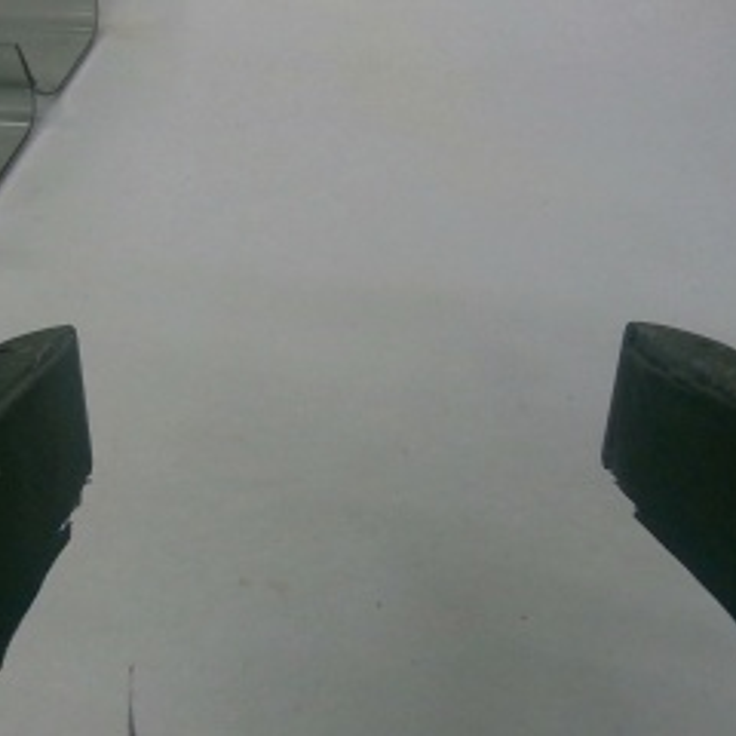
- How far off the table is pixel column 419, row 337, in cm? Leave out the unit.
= 0.0
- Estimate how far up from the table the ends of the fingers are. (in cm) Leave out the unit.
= 4.3
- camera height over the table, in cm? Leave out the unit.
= 13.9
